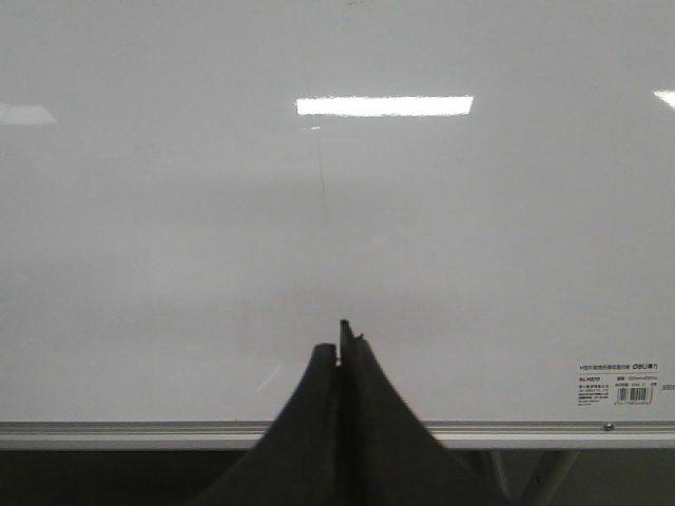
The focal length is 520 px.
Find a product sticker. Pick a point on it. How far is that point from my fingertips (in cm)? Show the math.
Where the fingertips would meet: at (347, 383), depth ≈ 11.7 cm
Product sticker: at (617, 386), depth ≈ 31.5 cm
Forward = object depth − fingertip depth = 31.5 − 11.7 = 19.8 cm
Right of the fingertips ≈ 16.7 cm
Down from the fingertips ≈ 5.6 cm
Straight-line distance = √(forward² + right² + down²) = √(19.8² + 16.7² + 5.6²) = 26.5 cm
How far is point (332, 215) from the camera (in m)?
0.300
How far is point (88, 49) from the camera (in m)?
0.288
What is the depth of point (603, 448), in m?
0.318
